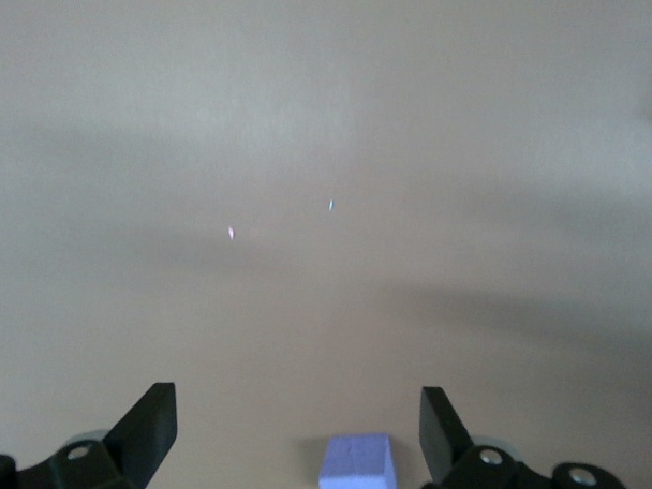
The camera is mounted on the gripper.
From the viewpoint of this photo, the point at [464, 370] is 15.1 inches away.
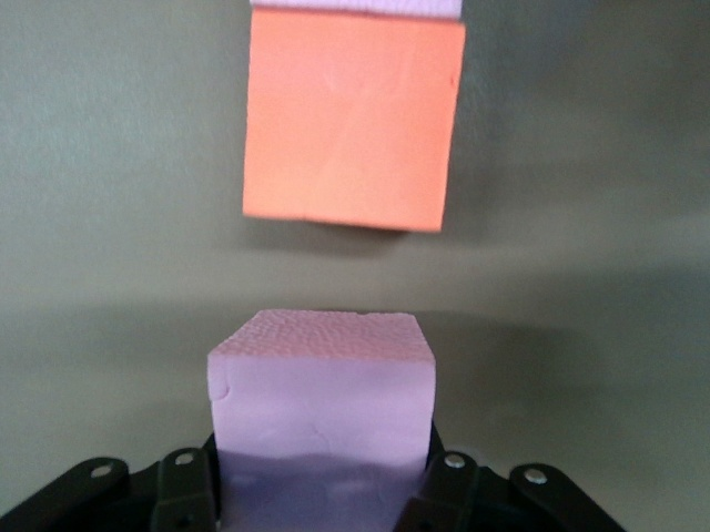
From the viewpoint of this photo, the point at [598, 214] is 7.2 inches away.
